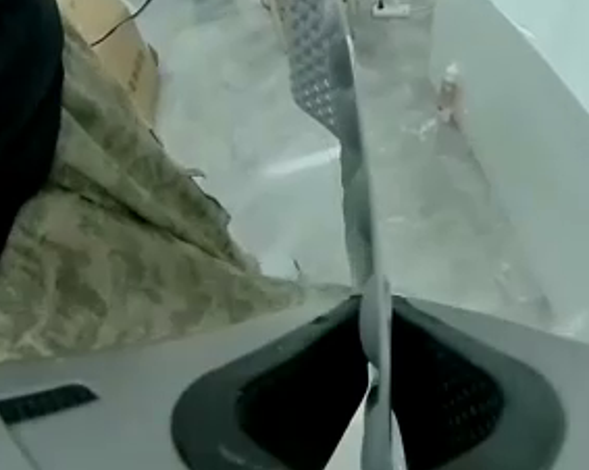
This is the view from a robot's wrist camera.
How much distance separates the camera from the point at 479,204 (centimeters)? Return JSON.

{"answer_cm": 93.9}

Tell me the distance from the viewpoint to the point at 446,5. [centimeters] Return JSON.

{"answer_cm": 72.0}

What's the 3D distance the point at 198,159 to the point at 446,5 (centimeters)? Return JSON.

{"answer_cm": 111.1}

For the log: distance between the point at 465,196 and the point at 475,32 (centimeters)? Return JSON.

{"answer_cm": 55.0}

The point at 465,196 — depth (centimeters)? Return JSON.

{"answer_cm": 96.1}

